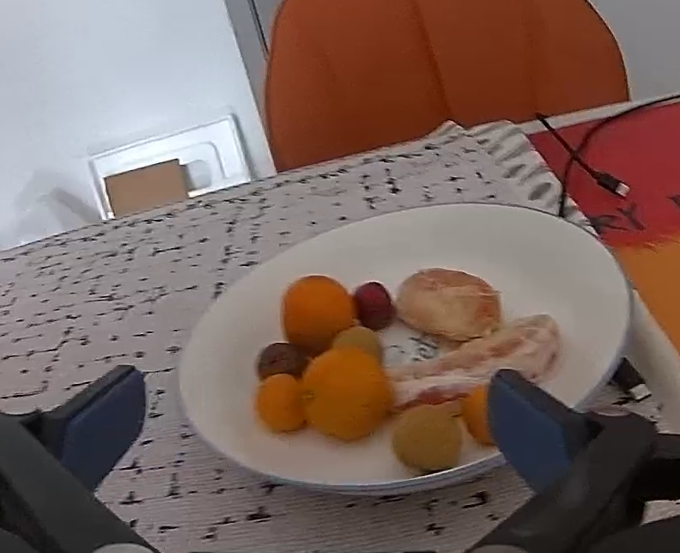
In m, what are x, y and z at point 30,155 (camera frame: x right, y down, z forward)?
(-0.947, -0.358, 1.779)

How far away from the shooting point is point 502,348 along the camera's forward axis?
26.2 centimetres

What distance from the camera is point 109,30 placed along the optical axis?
5.320 ft

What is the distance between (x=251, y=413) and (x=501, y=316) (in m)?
0.128

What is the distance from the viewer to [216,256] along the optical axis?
46.6 centimetres

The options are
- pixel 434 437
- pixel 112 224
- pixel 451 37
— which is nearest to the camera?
pixel 434 437

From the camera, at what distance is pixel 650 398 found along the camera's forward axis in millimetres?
242

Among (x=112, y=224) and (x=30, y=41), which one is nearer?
(x=112, y=224)

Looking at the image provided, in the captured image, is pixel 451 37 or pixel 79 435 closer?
pixel 79 435

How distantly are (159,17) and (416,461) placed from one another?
1671 millimetres

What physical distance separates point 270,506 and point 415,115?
649 mm

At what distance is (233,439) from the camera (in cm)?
24.9

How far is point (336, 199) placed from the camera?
1.608 feet

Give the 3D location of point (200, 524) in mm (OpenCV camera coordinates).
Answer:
(-57, 104, 248)

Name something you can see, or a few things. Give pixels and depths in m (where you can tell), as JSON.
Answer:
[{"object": "white plate", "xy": [568, 257], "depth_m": 0.296}, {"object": "black cable", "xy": [578, 157]}]

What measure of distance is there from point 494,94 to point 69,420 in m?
0.797

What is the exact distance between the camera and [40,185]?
1.824 meters

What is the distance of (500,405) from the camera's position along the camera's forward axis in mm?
125
